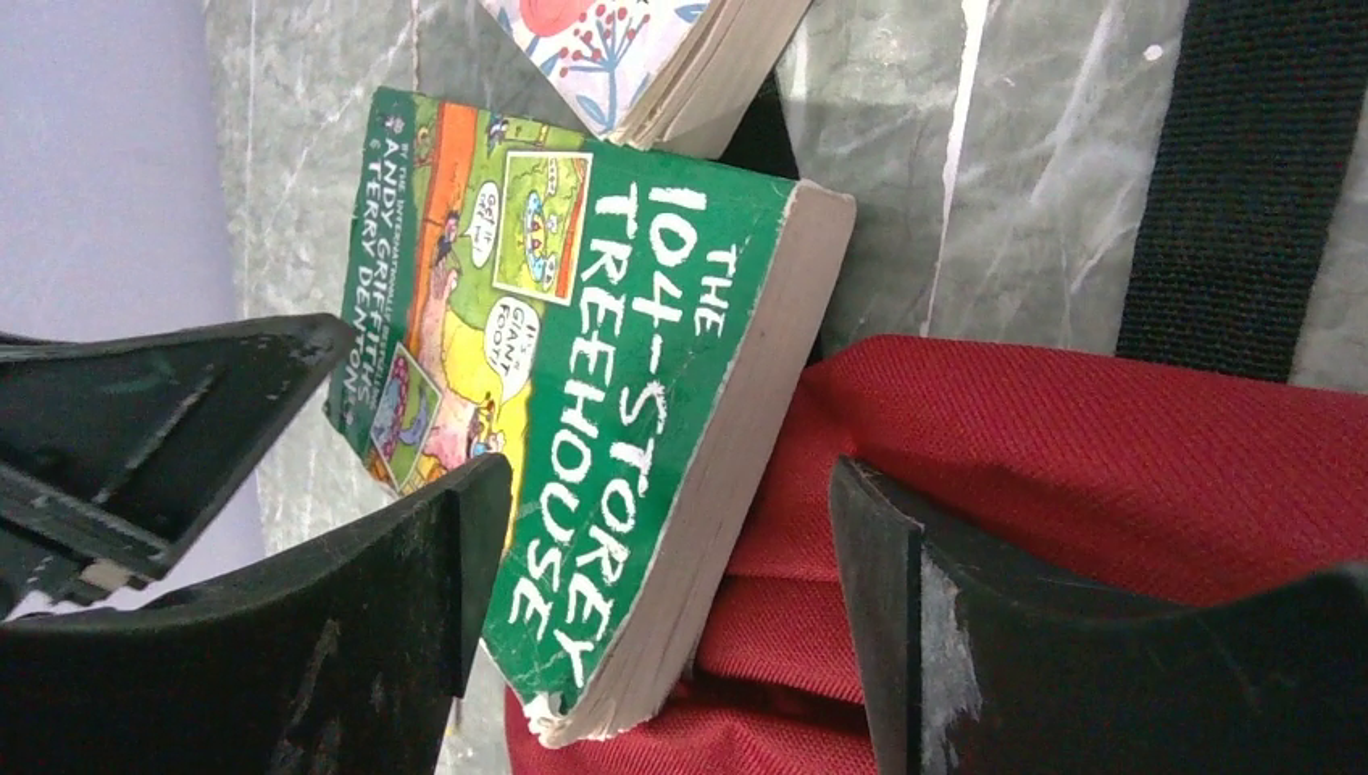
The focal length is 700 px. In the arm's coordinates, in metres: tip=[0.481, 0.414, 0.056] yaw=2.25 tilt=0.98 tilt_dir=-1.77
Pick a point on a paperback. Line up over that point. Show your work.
Paperback: pixel (596, 341)
Going straight down, the gripper lands at: (669, 472)
Gap right in the image ≈ -0.030 m
Gap up in the image ≈ 0.024 m
Image right, in the arm's axes = (cos(yaw), sin(yaw)) = (cos(2.25), sin(2.25)) = (-0.628, 0.778)
Image up, in the arm's axes = (-sin(yaw), cos(yaw)) = (-0.778, -0.628)
Move = gap right × image right + gap up × image up = -0.030 × (-0.628, 0.778) + 0.024 × (-0.778, -0.628) = (0.000, -0.038) m
New position = tip + move = (0.481, 0.414) + (0.000, -0.038) = (0.481, 0.376) m
Distance to move = √(0.000² + (-0.038)²) = 0.038 m
Lined up to begin with (within 0.02 m)? 0.038 ≥ 0.02, so no
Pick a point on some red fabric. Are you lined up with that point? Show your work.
Red fabric: pixel (1097, 438)
Going straight down, the gripper lands at: (669, 472)
Gap right in the image ≈ 0.078 m
Gap up in the image ≈ 0.019 m
Image right, in the arm's axes = (cos(yaw), sin(yaw)) = (cos(2.25), sin(2.25)) = (-0.628, 0.778)
Image up, in the arm's axes = (-sin(yaw), cos(yaw)) = (-0.778, -0.628)
Move = gap right × image right + gap up × image up = 0.078 × (-0.628, 0.778) + 0.019 × (-0.778, -0.628) = (-0.064, 0.049) m
New position = tip + move = (0.481, 0.414) + (-0.064, 0.049) = (0.417, 0.463) m
Distance to move = √((-0.064)² + 0.049²) = 0.081 m
Lined up (within 0.02 m)? 0.081 ≥ 0.02, so no
